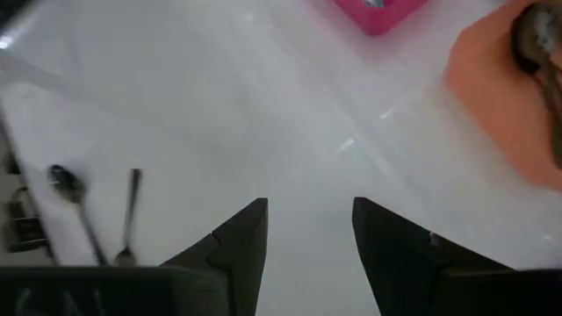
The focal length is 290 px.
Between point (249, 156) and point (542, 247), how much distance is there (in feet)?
1.119

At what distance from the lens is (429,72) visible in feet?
1.132

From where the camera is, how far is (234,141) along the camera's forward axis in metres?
0.399

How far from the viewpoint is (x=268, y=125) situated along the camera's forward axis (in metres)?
0.389

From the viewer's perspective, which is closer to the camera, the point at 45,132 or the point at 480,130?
the point at 480,130

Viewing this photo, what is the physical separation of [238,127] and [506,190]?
32.9 centimetres

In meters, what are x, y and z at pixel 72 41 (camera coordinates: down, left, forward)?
(-0.218, 0.386, 0.517)

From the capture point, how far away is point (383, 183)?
339 millimetres

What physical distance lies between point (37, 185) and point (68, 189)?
10.0 cm

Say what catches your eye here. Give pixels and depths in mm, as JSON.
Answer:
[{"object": "dark spoon", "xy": [531, 39], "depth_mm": 299}]

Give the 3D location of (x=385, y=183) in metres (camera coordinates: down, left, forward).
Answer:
(0.028, -0.124, 0.339)

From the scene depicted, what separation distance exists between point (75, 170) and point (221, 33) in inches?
12.94

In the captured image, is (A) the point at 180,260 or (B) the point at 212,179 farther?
(B) the point at 212,179

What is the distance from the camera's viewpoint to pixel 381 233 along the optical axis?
0.266 feet

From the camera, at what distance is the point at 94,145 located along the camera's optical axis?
465 millimetres

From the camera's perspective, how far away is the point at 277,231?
0.364 metres

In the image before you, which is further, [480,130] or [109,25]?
[109,25]

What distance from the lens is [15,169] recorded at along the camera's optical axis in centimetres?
50.3
